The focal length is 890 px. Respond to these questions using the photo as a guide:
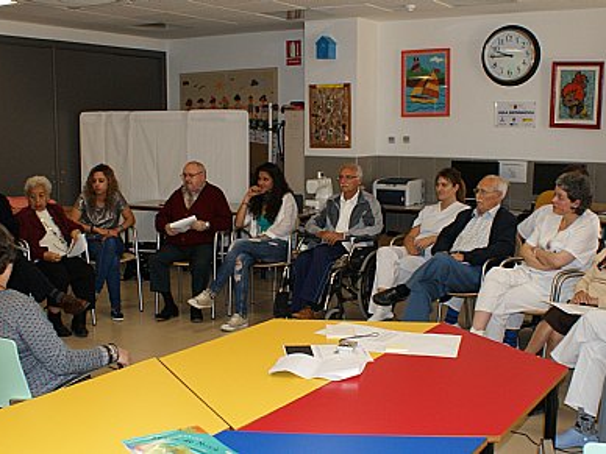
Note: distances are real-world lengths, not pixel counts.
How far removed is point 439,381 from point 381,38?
236 inches

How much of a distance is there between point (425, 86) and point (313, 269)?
2723mm

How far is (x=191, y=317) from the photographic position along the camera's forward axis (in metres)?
6.84

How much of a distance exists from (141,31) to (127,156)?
1.43m

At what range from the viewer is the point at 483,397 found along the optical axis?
283cm

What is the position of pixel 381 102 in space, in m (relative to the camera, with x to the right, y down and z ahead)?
(0.77, -1.22, 8.64)

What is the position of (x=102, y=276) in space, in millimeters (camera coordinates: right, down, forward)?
(-1564, 389, 6881)

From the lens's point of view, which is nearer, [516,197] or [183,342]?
[183,342]

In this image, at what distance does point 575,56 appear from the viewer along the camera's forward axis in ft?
25.1

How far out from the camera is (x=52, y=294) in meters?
6.17

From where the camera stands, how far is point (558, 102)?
778 cm

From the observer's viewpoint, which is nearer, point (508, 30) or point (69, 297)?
point (69, 297)

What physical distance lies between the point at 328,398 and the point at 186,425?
0.50 meters

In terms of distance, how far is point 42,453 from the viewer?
229 centimetres

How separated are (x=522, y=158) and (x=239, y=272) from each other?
117 inches

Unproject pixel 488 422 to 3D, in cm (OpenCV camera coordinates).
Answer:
(54, 57, 261)

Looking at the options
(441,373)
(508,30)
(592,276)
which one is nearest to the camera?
(441,373)

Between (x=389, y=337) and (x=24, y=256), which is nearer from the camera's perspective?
(x=389, y=337)

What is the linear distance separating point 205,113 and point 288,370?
226 inches

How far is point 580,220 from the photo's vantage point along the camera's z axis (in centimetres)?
529

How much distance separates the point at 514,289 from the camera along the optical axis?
17.1 ft

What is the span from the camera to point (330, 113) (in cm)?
844

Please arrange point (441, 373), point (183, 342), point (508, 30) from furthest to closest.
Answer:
point (508, 30) → point (183, 342) → point (441, 373)
